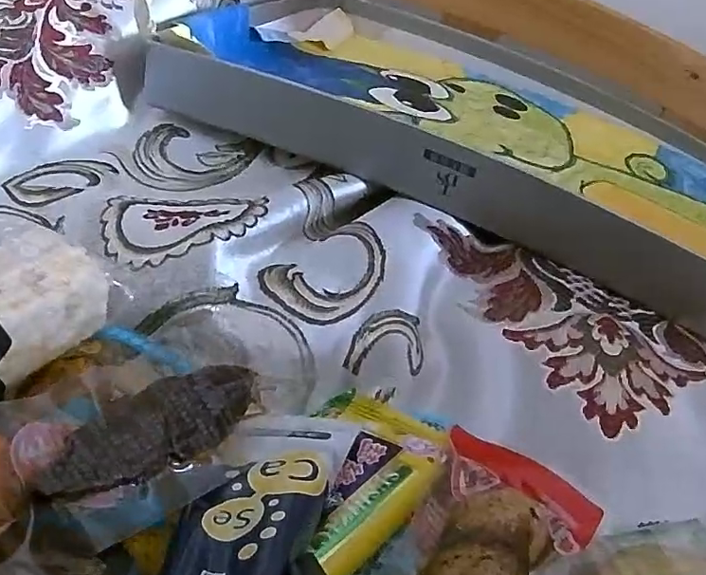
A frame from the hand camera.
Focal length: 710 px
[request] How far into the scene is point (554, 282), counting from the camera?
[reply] 0.295 m
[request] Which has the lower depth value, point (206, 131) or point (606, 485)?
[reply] point (606, 485)
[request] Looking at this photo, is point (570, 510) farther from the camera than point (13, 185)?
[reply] no
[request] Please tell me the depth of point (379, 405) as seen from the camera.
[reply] 0.238 m
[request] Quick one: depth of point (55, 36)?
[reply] 0.343 m
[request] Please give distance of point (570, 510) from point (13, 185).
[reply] 0.248 m
